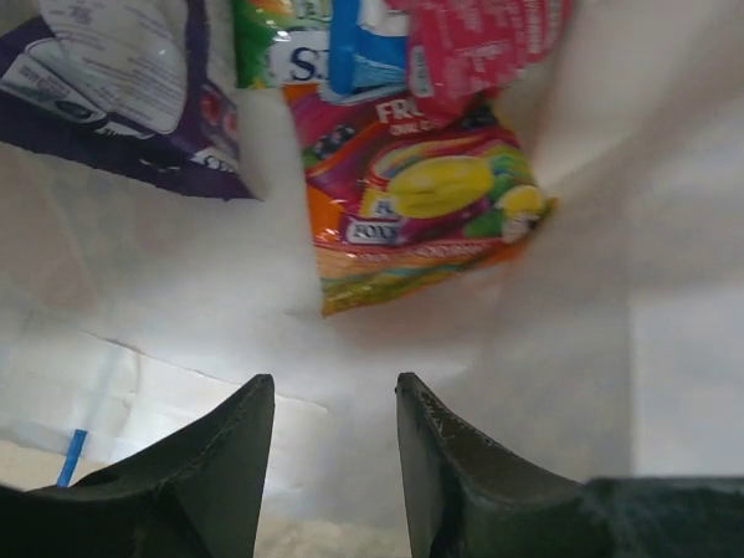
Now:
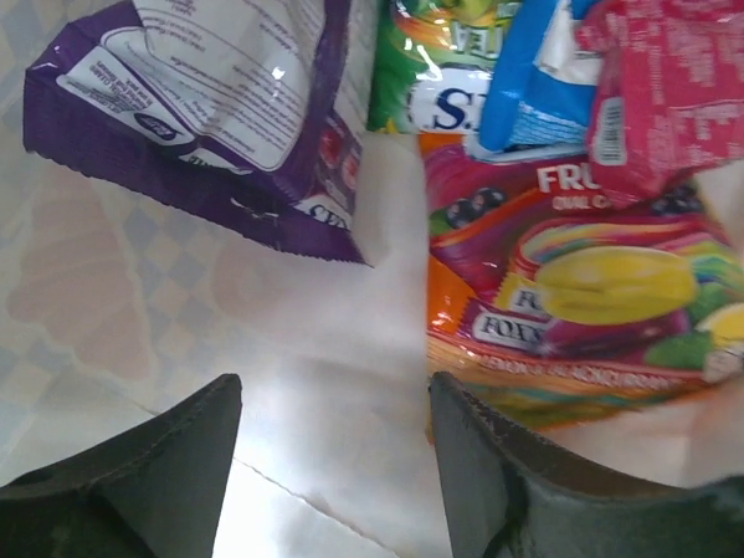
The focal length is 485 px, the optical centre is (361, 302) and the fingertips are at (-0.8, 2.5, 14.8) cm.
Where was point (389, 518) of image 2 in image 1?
[305, 382]
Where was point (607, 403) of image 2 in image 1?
[445, 270]
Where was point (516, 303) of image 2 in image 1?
[375, 211]
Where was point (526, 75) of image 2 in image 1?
[355, 32]
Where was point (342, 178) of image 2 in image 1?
[224, 132]
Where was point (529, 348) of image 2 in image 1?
[389, 242]
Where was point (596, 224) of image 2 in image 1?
[424, 142]
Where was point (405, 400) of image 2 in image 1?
[306, 298]
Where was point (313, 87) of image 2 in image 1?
[188, 63]
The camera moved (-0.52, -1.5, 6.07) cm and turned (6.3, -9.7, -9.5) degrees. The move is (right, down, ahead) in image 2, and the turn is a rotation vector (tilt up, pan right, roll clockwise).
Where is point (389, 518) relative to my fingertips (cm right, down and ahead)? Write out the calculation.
Match in image 1: (305, 382)
Lens distortion: small
Corrected for the turn = (305, 382) rotated by (-6.3, 9.7, 9.5) degrees = (370, 433)
Disparity in y = 433 - 518 = -85 px
Pixels from centre = 433 - 302 = 131 px
Depth = (focal length * move down - pixels from centre * move ahead) / disparity = (485 * (-1.5) - 131 * 6.07) / (-85) = (-727.5 - 795.17) / (-85) = -1522.67 / (-85) = 17.9 cm
Right of the camera = (x - centre x) * depth / focal length = (389 - 361) * 17.9 / 485 = 1.0 cm
Down from the camera = (y - centre y) * depth / focal length = (518 - 302) * 17.9 / 485 = 8.0 cm
From the fingertips = (right, down, depth) - fingertips = (1.0, 8.0, 17.9) - (-0.8, 2.5, 14.8) = (1.8, 5.5, 3.1) cm
Is that point where the fingertips would close? no
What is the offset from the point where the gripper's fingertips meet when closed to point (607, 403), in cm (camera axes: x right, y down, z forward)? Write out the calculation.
Match in image 1: (445, 270)
Lens distortion: small
Corrected for the turn = (445, 270) rotated by (-6.3, 9.7, 9.5) degrees = (533, 345)
Disparity in x = 533 - 607 = -74 px
Pixels from centre = 533 - 361 = 172 px
Depth = (focal length * move right - pixels from centre * move ahead) / disparity = (485 * (-0.52) - 172 * 6.07) / (-74) = (-252.2 - 1044.04) / (-74) = -1296.24 / (-74) = 17.5 cm
Right of the camera = (x - centre x) * depth / focal length = (607 - 361) * 17.5 / 485 = 8.9 cm
Down from the camera = (y - centre y) * depth / focal length = (403 - 302) * 17.5 / 485 = 3.6 cm
From the fingertips = (right, down, depth) - fingertips = (8.9, 3.6, 17.5) - (-0.8, 2.5, 14.8) = (9.7, 1.1, 2.7) cm
Is that point where the fingertips would close? no
